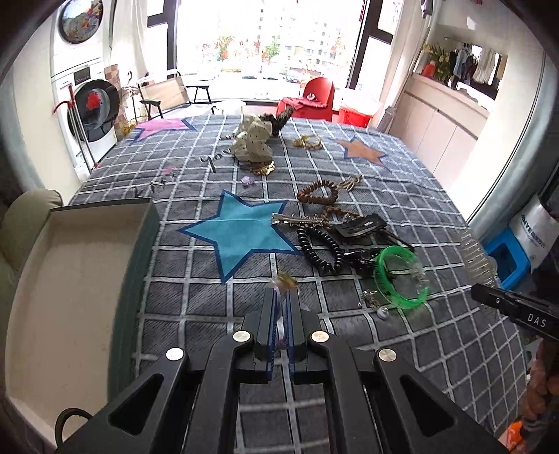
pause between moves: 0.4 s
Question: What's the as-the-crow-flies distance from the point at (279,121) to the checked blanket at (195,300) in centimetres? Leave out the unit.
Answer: 35.5

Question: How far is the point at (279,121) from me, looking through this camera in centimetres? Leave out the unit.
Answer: 37.8

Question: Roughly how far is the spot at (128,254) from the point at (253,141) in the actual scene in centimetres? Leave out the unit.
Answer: 23.8

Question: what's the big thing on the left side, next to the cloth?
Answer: an open bin with a pale inside

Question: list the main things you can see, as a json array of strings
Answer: ["checked cloth", "star shapes", "hair accessories", "open bin", "washing machine", "red chair", "window", "gripper"]

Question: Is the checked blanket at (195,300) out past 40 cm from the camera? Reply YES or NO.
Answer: NO.

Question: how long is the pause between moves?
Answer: the pause between moves is 0.4 s.

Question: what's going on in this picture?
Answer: a dark checked cloth is spread out in a bright room with hair accessories and star shapes scattered on it, and dark gripper parts reach in from the bottom edge.

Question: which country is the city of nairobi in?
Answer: nairobi is in kenya.

